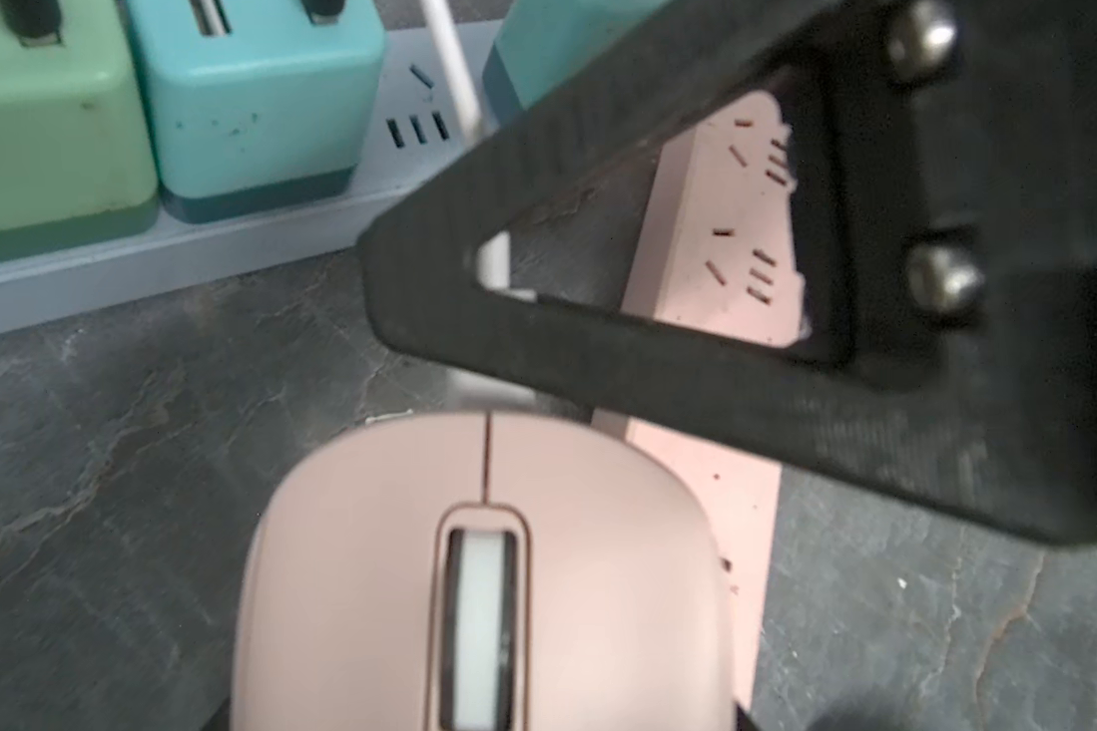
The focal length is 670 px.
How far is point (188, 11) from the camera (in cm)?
10.8
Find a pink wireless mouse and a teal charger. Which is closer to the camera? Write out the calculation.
Pink wireless mouse: pixel (487, 712), depth ≈ 7.3 cm
Teal charger: pixel (261, 81), depth ≈ 11.1 cm
Compare the depths: 7.3 < 11.1
Answer: pink wireless mouse
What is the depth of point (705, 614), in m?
0.078
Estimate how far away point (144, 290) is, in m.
0.155
